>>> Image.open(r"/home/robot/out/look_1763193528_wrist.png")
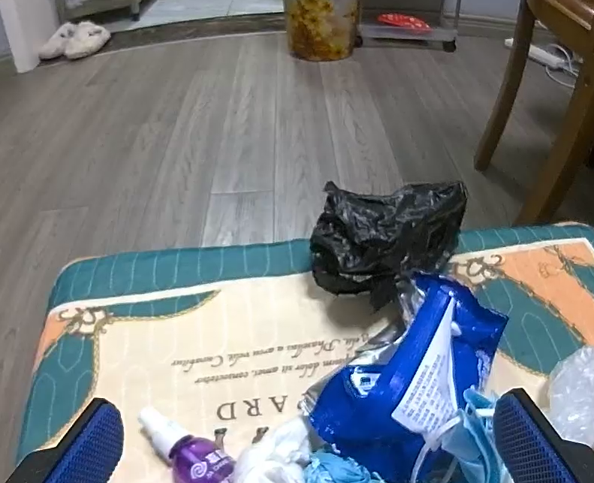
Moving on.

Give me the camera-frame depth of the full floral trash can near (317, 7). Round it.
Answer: about 115 centimetres
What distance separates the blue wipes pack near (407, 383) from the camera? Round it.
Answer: about 23 centimetres
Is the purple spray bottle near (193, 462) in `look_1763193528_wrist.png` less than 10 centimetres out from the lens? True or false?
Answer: false
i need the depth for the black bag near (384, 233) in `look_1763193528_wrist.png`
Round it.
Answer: about 31 centimetres
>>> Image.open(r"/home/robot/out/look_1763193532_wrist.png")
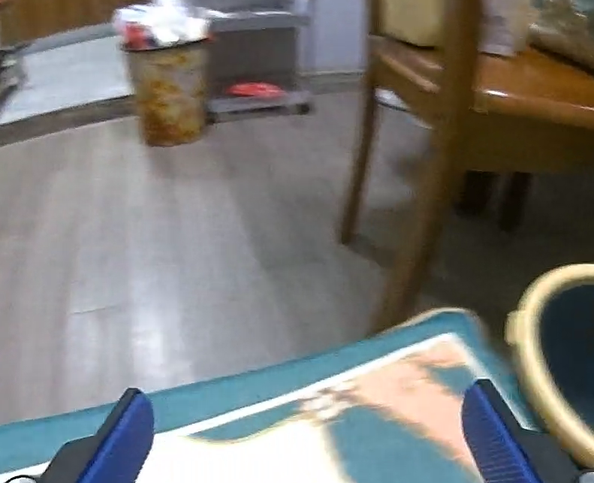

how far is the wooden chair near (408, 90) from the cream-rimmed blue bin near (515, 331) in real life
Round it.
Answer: about 30 centimetres
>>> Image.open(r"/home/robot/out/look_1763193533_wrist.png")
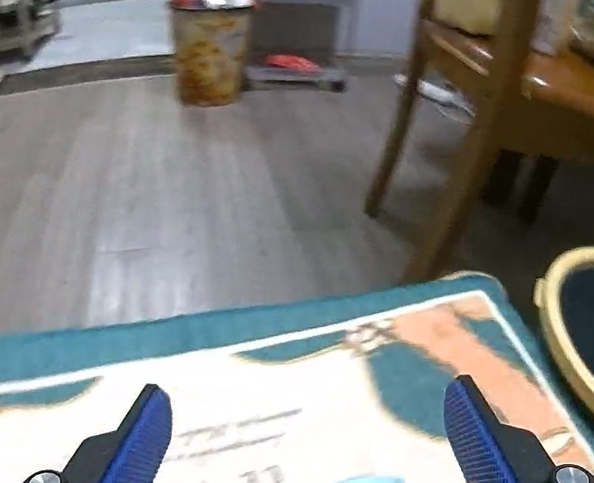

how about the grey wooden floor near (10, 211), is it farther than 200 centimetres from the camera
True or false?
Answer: false
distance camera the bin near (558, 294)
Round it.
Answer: about 39 centimetres
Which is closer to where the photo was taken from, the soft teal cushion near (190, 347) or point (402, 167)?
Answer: the soft teal cushion near (190, 347)
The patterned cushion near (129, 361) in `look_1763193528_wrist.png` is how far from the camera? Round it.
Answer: about 31 centimetres
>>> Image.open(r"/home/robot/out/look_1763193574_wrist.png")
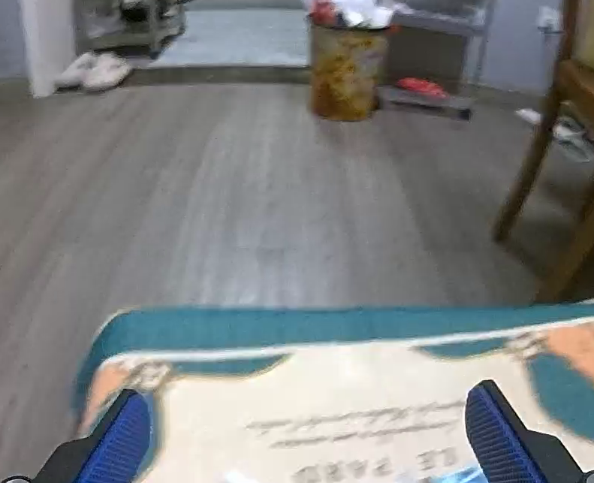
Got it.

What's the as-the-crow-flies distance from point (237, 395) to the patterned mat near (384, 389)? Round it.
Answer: about 11 centimetres
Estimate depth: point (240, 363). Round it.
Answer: about 34 centimetres
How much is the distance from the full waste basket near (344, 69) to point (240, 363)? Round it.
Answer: about 106 centimetres
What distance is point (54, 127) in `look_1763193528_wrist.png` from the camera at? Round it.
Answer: about 108 centimetres
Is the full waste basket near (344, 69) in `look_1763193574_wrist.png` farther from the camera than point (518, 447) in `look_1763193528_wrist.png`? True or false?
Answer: true
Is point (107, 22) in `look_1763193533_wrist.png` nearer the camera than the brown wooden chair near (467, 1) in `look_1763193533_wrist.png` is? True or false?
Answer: false
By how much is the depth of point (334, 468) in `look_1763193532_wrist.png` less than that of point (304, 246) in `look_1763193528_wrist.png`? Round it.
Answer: 9 centimetres
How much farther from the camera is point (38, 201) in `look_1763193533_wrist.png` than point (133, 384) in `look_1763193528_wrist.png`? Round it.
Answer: 56 centimetres
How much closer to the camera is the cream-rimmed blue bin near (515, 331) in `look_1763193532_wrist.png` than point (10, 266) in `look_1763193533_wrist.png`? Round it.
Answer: 34 centimetres
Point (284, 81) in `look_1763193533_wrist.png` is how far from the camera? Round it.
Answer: about 143 centimetres
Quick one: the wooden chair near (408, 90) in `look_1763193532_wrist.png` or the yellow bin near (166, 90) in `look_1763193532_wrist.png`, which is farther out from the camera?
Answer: the yellow bin
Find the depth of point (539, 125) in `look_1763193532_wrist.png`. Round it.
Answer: about 42 centimetres
